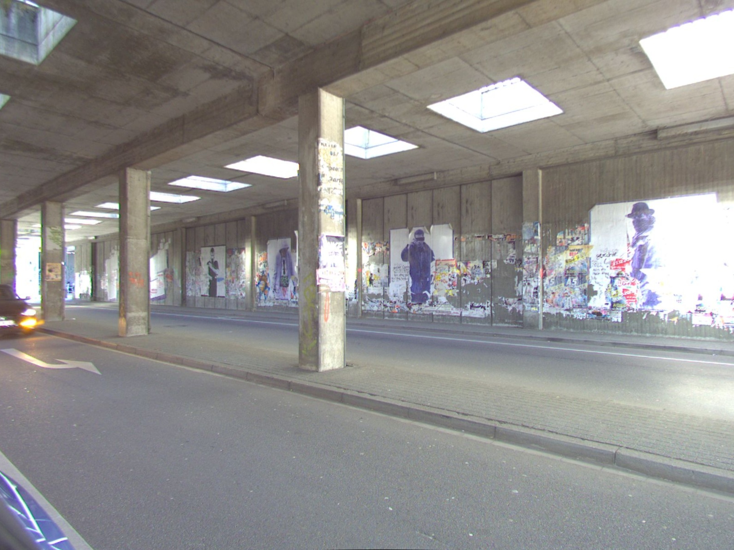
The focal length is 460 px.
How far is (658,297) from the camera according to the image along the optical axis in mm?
10892

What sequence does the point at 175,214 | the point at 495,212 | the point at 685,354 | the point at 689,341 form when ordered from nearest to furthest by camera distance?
the point at 685,354
the point at 689,341
the point at 495,212
the point at 175,214

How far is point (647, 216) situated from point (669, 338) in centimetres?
292

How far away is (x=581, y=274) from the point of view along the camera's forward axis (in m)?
12.1

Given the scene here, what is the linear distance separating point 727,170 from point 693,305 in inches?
120

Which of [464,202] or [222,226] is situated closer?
[464,202]

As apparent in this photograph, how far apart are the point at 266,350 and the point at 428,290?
7640mm

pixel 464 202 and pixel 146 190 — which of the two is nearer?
pixel 146 190

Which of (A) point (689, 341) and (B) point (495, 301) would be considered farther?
(B) point (495, 301)

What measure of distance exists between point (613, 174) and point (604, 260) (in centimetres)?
214

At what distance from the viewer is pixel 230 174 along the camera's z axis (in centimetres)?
1489

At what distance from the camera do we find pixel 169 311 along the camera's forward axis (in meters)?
25.5

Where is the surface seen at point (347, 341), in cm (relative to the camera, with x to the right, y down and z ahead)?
(-30, 101, 715)

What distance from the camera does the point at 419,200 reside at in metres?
15.8

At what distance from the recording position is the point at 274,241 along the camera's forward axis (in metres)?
21.4

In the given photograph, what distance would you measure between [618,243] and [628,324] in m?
2.01

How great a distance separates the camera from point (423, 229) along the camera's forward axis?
51.5ft

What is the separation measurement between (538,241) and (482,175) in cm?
269

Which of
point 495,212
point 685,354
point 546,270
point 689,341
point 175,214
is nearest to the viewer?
point 685,354

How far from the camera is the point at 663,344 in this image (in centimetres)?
989

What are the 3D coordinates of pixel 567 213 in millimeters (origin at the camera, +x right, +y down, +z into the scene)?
(5500, -1648, 12330)

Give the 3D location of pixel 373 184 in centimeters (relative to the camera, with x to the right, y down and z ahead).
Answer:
(26, -323, 1672)

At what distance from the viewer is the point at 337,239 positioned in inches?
269
